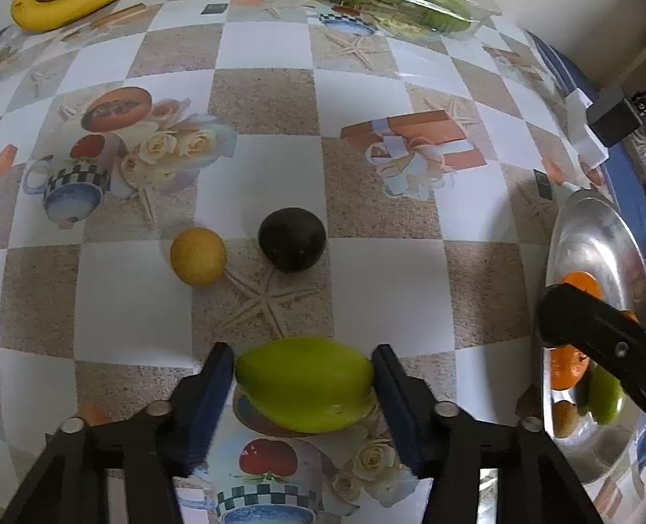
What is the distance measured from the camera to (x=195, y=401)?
0.077 meters

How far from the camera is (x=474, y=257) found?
0.549ft

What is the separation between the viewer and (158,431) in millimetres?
62

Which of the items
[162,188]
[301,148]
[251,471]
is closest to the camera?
[251,471]

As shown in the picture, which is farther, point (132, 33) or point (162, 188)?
point (132, 33)

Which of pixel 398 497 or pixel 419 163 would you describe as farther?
pixel 419 163

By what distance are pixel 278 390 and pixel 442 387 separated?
9.2cm

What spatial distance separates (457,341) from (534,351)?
6.9 centimetres

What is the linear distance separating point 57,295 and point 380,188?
187 millimetres

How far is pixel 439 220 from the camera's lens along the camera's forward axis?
16.8cm

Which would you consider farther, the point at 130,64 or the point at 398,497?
the point at 130,64

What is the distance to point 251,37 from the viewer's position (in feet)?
0.594

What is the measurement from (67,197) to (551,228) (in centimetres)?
33.1

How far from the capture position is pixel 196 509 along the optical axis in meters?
0.104

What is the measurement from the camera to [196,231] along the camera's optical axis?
0.121 m

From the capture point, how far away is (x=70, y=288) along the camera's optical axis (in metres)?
0.119

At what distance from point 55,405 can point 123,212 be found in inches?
4.44

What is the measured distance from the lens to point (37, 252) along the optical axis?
0.388ft

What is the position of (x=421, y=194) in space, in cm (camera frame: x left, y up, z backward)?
(-5.8, 3.9, -17.0)

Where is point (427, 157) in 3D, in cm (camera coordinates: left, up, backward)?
(-6.7, 6.5, -17.8)

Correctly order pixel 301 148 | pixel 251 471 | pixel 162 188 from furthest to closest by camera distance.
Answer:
pixel 301 148
pixel 162 188
pixel 251 471

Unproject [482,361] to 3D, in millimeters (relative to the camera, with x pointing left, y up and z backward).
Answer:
(-92, -56, -153)

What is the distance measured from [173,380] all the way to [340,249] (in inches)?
4.03
